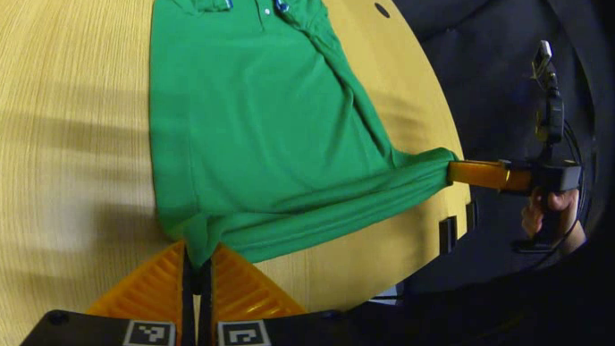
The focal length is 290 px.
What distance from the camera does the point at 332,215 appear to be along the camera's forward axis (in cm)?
25.9

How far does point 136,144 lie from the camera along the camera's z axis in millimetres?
191

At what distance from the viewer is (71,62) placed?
0.528 feet

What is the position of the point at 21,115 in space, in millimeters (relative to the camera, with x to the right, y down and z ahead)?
(-209, -42, 129)

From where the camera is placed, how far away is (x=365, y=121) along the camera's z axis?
0.363m

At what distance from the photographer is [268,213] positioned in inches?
9.56

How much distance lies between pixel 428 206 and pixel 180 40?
45.2cm

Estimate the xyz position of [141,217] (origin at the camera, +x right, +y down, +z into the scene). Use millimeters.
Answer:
(-119, 42, 184)

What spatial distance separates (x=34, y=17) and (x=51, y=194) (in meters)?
0.204

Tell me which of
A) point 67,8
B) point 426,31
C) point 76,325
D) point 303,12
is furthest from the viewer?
point 426,31

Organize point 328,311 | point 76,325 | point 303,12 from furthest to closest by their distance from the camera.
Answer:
point 303,12 → point 328,311 → point 76,325

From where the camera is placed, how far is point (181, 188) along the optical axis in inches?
8.16

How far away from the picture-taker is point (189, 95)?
8.95 inches

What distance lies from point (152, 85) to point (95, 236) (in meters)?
0.153

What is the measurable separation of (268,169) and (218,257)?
0.141 metres

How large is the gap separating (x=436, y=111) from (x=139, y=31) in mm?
590

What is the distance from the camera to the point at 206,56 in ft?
0.816

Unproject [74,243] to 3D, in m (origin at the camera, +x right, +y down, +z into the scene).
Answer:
(-0.155, 0.066, 0.148)

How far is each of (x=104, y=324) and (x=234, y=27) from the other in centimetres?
33.4

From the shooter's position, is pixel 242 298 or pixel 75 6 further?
pixel 75 6

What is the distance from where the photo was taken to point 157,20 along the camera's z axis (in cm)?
22.2

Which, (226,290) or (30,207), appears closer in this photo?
(226,290)

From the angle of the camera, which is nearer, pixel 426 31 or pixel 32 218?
pixel 32 218
